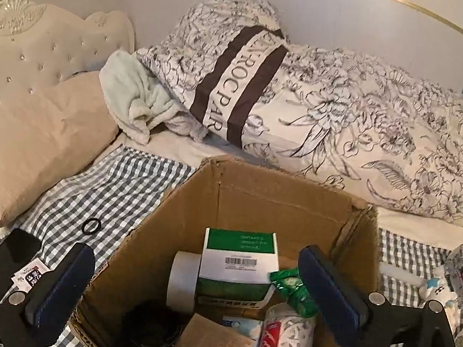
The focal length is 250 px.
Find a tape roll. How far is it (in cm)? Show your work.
Pixel: (183, 280)
Opposite edges: (168, 280), (196, 284)
Apparent size = sqrt((196 - 168)**2 + (284 - 280)**2) = 28 px
Actual size ~ 3.0 cm
Distance from the camera = focal length * actual size / apparent size = 250 * 3.0 / 28 = 26.8 cm
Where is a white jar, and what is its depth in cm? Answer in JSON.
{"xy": [286, 342], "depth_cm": 20.8}
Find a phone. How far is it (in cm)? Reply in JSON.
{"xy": [4, 268], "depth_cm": 30.9}
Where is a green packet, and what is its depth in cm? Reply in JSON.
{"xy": [294, 288], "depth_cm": 22.9}
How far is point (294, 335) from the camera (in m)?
0.214
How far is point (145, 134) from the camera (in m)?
0.655
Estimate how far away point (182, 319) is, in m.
0.242
